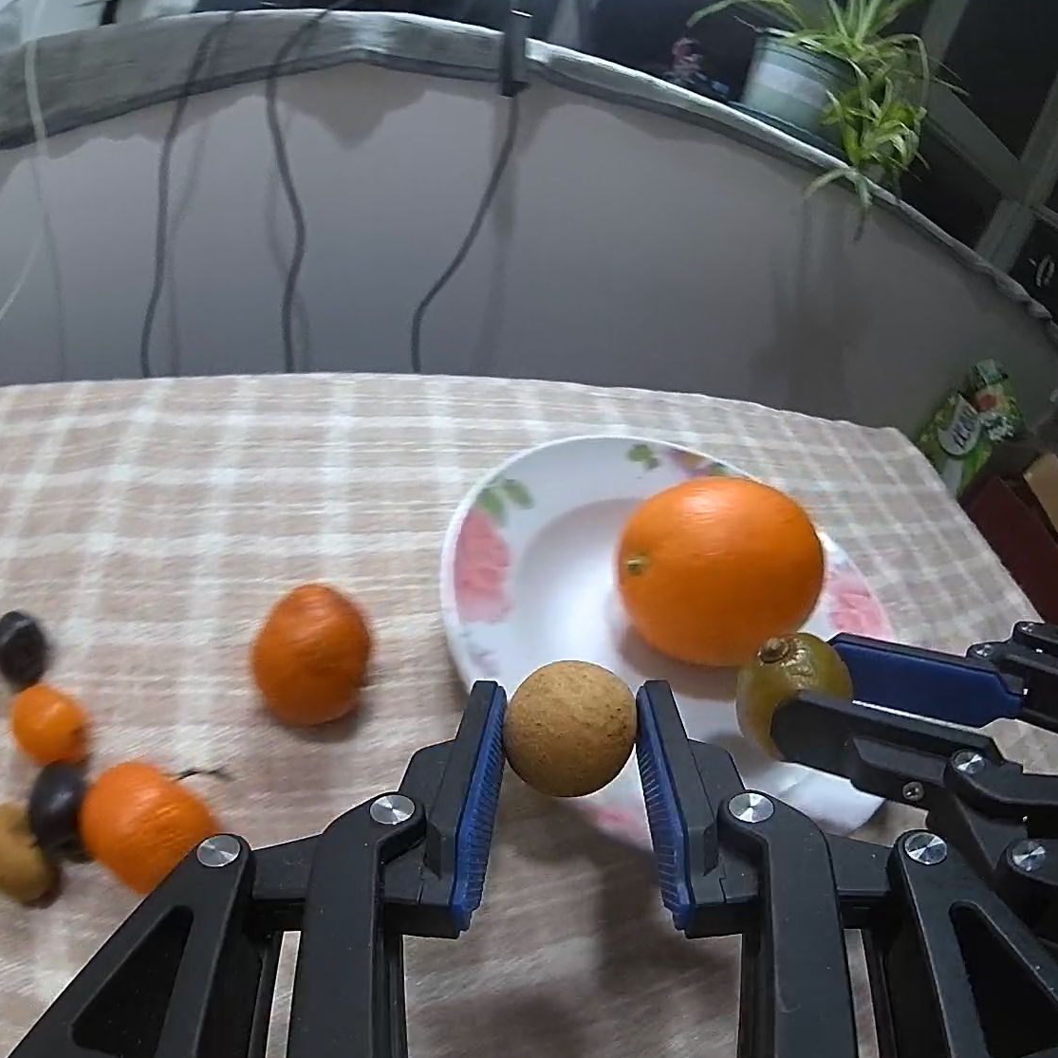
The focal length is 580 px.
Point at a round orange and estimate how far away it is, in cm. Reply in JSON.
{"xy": [722, 562], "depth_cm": 16.9}
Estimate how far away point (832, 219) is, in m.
0.471
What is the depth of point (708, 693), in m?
0.202
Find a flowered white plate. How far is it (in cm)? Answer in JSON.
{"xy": [527, 562], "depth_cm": 20.4}
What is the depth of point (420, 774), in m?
0.090
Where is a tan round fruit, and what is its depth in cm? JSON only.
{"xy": [569, 724], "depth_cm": 10.5}
